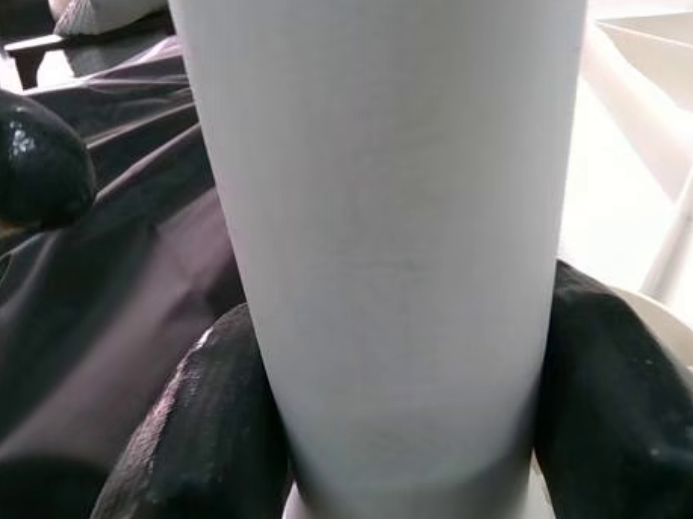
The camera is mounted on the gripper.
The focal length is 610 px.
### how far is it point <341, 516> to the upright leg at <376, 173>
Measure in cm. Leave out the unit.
4.5

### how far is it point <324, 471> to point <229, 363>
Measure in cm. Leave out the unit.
1.7

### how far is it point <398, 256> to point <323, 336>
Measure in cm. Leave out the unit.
1.2

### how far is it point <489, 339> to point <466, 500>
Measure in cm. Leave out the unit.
2.3

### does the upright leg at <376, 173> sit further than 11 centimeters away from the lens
no

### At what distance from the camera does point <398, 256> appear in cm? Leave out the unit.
5.4

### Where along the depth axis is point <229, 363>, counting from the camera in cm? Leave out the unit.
7.0

